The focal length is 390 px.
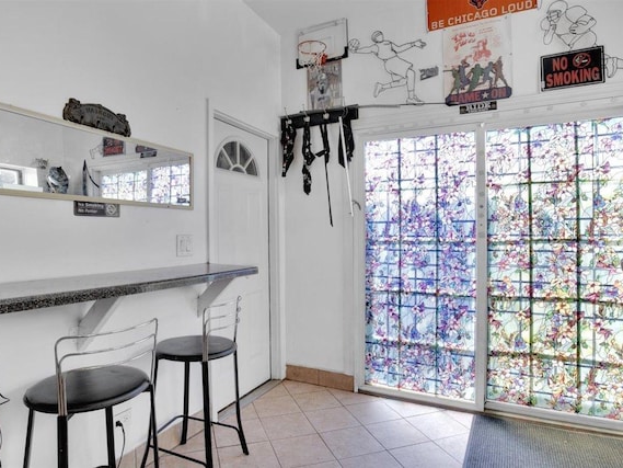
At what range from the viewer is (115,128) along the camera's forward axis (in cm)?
176

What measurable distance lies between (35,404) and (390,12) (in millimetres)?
3018

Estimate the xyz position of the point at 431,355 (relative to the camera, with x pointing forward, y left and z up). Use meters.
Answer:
(2.76, -0.85, -0.86)

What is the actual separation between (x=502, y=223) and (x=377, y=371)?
4.54 feet

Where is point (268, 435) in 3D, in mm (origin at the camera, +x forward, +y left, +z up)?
(2285, 252, -1187)

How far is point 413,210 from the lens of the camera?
2.78 m

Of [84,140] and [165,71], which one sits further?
[165,71]

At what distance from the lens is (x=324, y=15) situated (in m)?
2.91

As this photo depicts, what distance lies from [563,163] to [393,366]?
1.77 m

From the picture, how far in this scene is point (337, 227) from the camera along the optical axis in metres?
2.98

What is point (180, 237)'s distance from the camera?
2.12 metres

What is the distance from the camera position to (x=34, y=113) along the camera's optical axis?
143 cm

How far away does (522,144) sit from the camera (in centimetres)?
251

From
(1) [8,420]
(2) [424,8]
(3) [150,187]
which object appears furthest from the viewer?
(2) [424,8]

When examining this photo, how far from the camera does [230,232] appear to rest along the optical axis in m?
2.65

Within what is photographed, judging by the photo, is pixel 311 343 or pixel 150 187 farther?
pixel 311 343

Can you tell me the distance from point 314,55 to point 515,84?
1.45m

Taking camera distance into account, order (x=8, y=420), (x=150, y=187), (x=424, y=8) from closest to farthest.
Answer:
(x=8, y=420) → (x=150, y=187) → (x=424, y=8)

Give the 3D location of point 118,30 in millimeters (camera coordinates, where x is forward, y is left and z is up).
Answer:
(1805, 901, 951)

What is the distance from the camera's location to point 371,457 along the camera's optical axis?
2076 mm

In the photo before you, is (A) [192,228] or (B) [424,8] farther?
(B) [424,8]

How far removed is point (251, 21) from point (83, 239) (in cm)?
202

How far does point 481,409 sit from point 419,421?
439 millimetres
